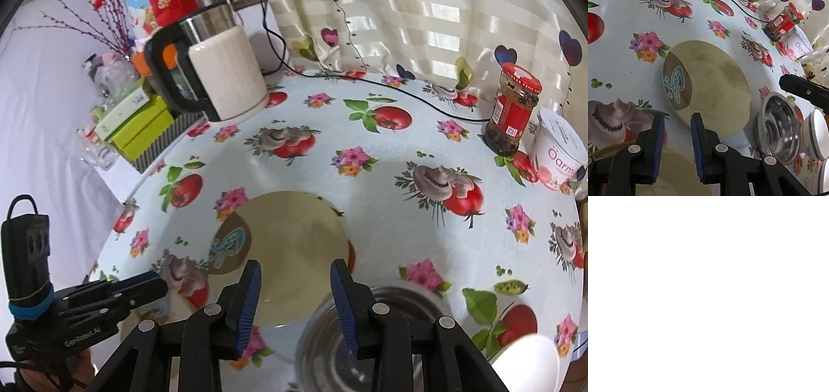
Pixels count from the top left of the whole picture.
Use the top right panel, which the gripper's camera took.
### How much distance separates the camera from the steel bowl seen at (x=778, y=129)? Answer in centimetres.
29.2

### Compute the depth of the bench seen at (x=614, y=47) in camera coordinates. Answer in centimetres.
17.5

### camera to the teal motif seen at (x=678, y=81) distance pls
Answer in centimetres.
19.6

